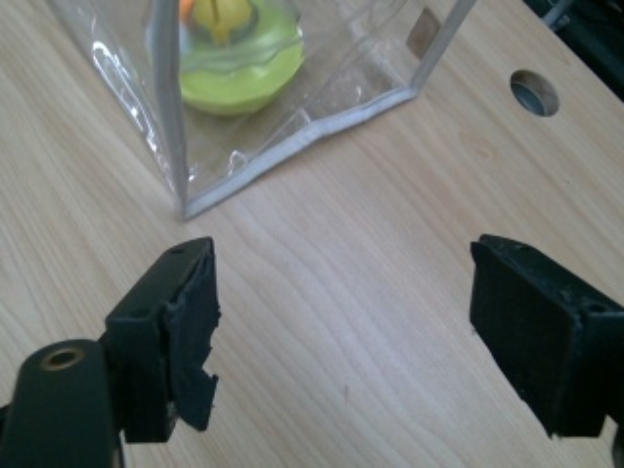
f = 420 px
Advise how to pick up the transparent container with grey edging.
Pinch the edging gently; the clear sides are flexible.
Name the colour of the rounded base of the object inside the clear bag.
It is lime green.
Which is closer to the camera if you compare the spot at x=289, y=55 and the bag seen at x=192, y=199? Tell me briefly.
The bag seen at x=192, y=199 is nearer the lens.
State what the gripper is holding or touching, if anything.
The gripper is open and isn't holding anything.
How do the spot at x=129, y=166 and the spot at x=73, y=373 compare, which is closer to the camera? Tell me briefly.
It's the spot at x=73, y=373.
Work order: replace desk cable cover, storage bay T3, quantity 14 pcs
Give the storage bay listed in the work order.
Bay T3
Quick one: depth of the spot at x=416, y=379? Tell me briefly.
239 millimetres, roughly.
